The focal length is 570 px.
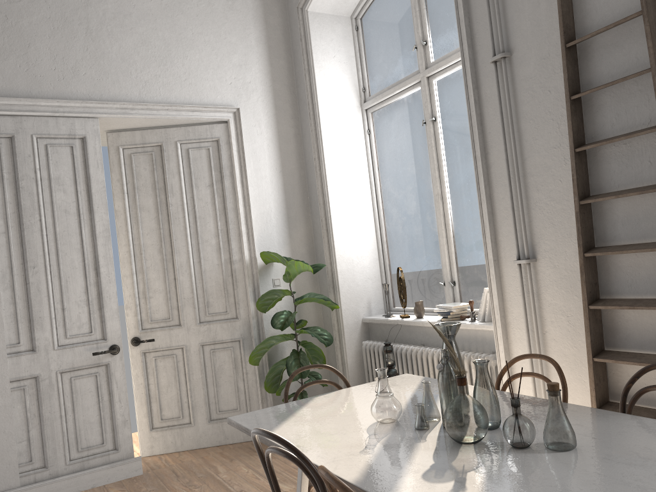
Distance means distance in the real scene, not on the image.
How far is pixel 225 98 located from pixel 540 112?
9.53 feet

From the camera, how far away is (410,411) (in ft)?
8.21

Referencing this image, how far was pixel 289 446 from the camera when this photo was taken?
6.18ft

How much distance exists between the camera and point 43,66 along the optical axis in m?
4.31

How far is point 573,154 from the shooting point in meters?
2.78

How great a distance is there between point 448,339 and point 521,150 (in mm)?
1369

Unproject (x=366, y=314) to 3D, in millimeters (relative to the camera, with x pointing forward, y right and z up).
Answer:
(5147, 351, -580)

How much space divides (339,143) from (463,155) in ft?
4.23

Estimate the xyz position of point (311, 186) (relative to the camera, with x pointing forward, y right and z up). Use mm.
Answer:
(5292, -152, 598)

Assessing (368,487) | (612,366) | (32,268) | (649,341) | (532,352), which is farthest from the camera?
(32,268)

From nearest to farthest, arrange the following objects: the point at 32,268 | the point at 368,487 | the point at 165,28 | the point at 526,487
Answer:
1. the point at 526,487
2. the point at 368,487
3. the point at 32,268
4. the point at 165,28

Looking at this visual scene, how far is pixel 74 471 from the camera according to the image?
166 inches

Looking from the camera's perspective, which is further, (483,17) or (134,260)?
(134,260)

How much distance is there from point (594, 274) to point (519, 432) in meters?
1.26

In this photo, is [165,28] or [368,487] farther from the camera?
[165,28]

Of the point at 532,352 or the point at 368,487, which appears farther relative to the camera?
the point at 532,352

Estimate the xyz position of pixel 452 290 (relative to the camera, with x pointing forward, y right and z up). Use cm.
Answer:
(447, 98, -31)

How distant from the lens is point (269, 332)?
506 centimetres

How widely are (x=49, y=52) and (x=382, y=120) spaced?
2.75 meters

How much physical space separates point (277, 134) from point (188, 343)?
2.05 metres

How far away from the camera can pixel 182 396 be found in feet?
16.1

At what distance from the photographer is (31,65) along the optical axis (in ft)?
14.0

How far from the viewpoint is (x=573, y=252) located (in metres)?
2.94
